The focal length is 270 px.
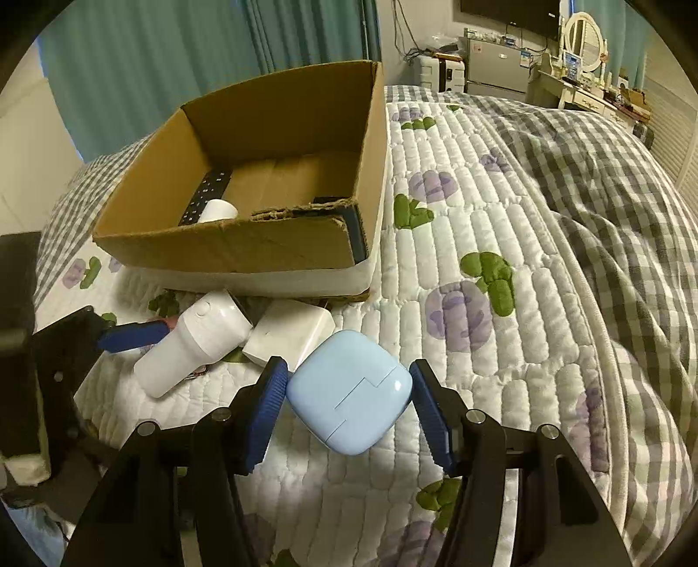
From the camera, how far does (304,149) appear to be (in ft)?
0.902

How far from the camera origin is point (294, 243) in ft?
0.416

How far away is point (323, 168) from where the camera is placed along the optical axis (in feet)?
0.859

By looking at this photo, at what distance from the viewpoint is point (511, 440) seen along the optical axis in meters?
0.062

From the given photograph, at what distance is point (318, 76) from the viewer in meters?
0.189

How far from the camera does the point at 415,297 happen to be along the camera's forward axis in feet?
0.582

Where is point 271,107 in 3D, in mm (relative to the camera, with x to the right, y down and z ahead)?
(-80, -192, 221)

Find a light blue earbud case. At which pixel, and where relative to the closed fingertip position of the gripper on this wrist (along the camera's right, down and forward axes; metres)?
[349, 389], offset (-0.001, 0.001, -0.030)

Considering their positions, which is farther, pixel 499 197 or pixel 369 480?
pixel 499 197

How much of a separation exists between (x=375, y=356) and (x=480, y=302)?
85 millimetres

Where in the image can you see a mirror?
(585, 25)

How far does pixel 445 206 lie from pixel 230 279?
170mm

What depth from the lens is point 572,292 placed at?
0.121m

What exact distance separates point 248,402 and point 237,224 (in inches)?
3.09

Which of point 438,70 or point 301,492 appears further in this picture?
point 438,70

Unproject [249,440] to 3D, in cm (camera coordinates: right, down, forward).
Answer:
(-2.8, 4.2, 6.5)

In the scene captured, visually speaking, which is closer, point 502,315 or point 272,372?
point 272,372

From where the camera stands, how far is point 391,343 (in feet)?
0.554

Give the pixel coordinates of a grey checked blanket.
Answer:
(610,196)

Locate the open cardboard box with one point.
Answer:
(244, 244)

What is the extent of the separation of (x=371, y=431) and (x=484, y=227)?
157 mm

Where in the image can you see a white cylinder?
[217,212]
